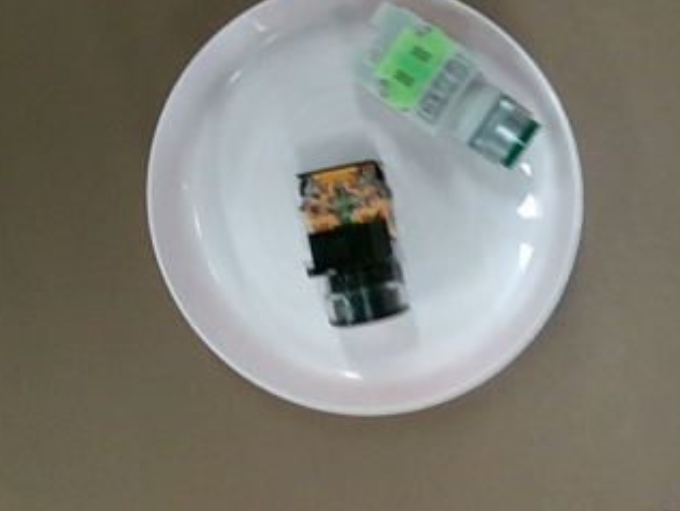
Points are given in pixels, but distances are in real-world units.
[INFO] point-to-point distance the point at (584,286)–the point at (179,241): 17.9 centimeters
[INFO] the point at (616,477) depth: 36.6 centimeters
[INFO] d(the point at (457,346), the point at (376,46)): 13.4 centimeters
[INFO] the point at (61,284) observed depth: 40.0 centimeters
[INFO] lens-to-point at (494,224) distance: 35.8 centimeters
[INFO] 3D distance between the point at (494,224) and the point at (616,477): 12.9 centimeters
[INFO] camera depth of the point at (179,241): 37.8 centimeters
